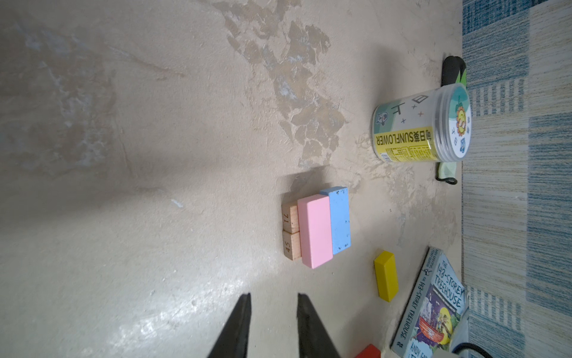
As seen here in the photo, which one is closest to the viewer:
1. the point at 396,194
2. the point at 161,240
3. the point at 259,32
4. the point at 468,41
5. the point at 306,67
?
the point at 161,240

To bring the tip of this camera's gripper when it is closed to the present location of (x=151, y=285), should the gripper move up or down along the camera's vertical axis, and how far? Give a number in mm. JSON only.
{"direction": "down", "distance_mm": 24}

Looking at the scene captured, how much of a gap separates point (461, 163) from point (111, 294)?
749 mm

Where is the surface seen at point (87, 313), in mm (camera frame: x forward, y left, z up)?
(124, 116, -82)

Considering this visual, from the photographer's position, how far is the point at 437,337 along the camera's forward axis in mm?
367

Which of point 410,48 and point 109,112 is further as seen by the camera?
point 410,48

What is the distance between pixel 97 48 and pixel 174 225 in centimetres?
11.7

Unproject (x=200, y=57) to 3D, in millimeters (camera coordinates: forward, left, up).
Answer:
(156, 58, 84)

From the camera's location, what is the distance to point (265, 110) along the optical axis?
0.189 meters

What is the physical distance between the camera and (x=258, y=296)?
0.625 feet

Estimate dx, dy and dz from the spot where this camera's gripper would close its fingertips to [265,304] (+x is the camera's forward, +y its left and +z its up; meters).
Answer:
(0.101, 0.008, -0.069)

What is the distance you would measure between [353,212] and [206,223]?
19.1cm

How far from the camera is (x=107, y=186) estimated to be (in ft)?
0.420

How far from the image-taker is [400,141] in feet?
0.832

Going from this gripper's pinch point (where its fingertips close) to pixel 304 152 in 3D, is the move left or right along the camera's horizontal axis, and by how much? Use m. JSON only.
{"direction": "right", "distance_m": 0.033}

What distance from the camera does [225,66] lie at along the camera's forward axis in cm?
16.7

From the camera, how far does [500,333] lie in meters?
0.519

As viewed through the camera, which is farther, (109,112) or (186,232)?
(186,232)

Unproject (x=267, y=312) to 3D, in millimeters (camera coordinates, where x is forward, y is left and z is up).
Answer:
(197, 7, -128)

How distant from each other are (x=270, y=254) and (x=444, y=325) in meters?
0.421

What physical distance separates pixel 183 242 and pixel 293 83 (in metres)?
0.170

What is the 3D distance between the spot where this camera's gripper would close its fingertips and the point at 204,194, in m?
0.094

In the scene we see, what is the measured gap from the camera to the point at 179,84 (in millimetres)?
149

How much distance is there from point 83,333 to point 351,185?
271 mm

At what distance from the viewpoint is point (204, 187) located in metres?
0.161

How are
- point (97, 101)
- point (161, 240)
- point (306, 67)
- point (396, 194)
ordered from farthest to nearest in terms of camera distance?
point (396, 194), point (306, 67), point (161, 240), point (97, 101)

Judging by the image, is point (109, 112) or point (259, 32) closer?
point (109, 112)
